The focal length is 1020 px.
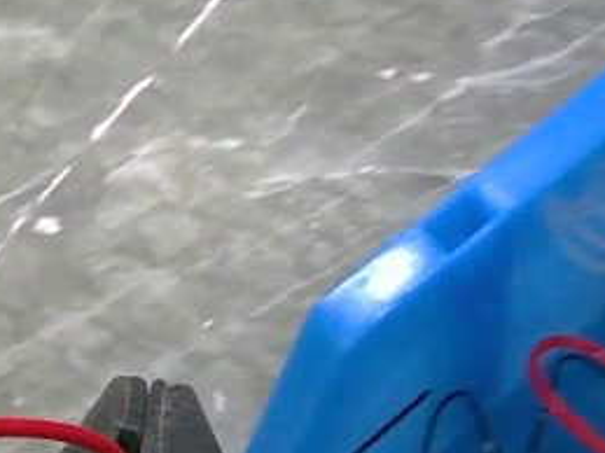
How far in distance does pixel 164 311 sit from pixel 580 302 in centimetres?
12.4

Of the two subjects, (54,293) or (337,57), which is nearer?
(54,293)

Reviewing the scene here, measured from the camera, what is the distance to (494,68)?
0.333 metres

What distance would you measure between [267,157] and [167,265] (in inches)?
1.88

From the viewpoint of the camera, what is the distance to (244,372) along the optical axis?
0.299 meters

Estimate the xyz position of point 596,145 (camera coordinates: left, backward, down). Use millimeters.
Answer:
(-53, -192, -14)

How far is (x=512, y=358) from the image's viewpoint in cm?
25.2

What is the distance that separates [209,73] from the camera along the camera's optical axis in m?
0.348

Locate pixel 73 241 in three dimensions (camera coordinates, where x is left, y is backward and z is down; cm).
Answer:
(7.6, -32.7, 0.5)

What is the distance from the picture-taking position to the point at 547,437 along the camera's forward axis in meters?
0.266

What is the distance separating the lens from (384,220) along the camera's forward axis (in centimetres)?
31.5

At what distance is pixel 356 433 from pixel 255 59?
169mm

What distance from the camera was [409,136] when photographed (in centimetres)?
32.6

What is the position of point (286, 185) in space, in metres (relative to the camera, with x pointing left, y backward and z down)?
(0.006, -0.325, -0.013)

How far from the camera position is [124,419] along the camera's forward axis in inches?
4.70

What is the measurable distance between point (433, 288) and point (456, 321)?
0.024 metres

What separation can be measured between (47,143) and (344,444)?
17.9 centimetres

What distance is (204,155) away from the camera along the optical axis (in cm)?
33.4
